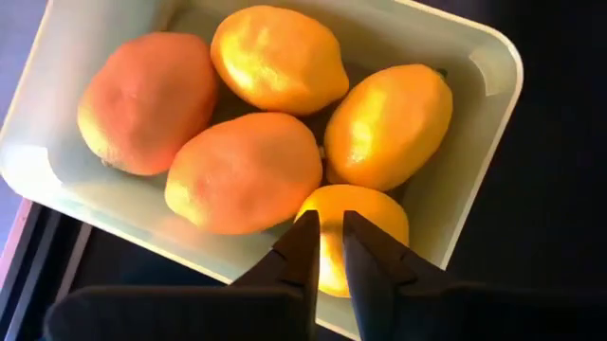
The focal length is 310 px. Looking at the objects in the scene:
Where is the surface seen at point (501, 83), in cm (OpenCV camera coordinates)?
(7.6, -3.5, 11.8)

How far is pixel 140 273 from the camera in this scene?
0.599ft

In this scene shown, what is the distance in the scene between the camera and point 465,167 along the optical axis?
0.123 m

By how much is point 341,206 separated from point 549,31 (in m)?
0.156

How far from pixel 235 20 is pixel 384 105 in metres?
0.072

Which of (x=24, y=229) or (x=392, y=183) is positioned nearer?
(x=392, y=183)

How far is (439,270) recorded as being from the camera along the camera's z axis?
6.5 centimetres

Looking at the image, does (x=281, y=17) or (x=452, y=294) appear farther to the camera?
(x=281, y=17)

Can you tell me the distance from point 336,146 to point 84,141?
115 mm

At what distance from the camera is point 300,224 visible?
9.1 centimetres

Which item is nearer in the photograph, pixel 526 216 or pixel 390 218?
pixel 390 218

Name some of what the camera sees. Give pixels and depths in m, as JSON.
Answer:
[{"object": "yellow bin", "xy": [493, 66], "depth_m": 0.117}]

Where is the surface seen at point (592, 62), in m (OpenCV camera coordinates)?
(0.153, -0.059, 0.162)

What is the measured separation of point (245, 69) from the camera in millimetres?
125

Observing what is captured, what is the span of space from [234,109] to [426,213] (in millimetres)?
108

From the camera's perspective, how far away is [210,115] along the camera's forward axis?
0.481 ft

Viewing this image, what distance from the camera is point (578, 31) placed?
16.3cm

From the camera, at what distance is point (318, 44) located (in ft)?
0.415
